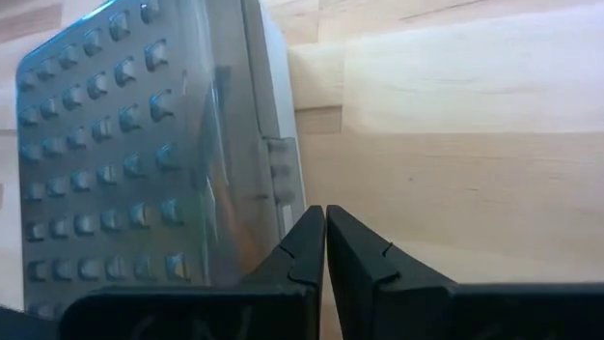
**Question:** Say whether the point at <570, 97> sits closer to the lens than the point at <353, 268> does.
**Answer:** no

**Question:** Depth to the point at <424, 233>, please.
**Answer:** 12.6cm

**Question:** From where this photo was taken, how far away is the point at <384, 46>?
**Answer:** 13.7cm

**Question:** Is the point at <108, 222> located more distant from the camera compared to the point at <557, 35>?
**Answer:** yes

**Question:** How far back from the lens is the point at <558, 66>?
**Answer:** 10.9cm

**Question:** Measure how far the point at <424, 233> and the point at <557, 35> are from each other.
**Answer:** 8.5cm

